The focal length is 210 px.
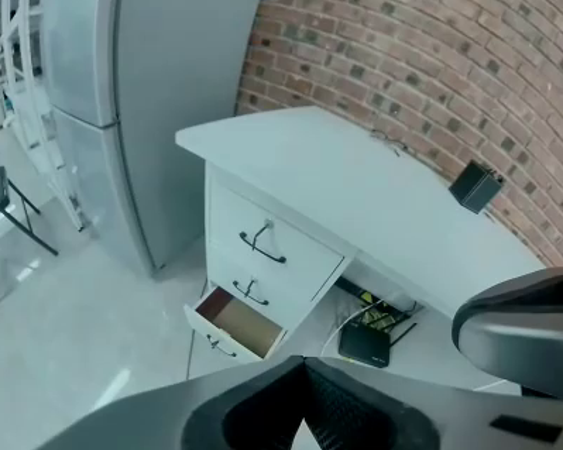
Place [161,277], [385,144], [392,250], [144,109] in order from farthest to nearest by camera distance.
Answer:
[161,277], [385,144], [144,109], [392,250]

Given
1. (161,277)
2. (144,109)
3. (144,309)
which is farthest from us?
(161,277)

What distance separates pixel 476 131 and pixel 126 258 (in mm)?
1456

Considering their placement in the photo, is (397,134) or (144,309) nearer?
(397,134)

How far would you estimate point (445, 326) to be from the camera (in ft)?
2.034

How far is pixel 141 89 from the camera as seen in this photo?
0.454 meters

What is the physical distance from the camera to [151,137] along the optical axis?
1.857ft

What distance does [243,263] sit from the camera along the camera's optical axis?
513mm

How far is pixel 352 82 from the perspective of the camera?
2.132 feet

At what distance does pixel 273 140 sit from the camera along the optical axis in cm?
40.7

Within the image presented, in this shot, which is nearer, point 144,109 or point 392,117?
point 144,109

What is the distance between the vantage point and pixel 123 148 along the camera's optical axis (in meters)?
0.499

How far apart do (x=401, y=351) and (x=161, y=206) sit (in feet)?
3.826

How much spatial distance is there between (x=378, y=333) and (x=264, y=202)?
91.2cm

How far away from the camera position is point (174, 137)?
647 millimetres

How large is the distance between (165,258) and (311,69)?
3.179ft

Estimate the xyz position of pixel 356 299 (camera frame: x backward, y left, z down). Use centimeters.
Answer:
(-106.2, -40.4, 40.2)

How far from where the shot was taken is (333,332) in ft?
2.958

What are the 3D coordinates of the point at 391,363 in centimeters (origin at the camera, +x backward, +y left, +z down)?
(-77.4, -50.0, 62.8)

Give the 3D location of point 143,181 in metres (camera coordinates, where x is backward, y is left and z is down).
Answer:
(-0.616, 0.430, -0.144)

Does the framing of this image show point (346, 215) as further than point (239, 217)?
No

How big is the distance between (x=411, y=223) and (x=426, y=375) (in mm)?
661

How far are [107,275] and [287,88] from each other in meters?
1.100
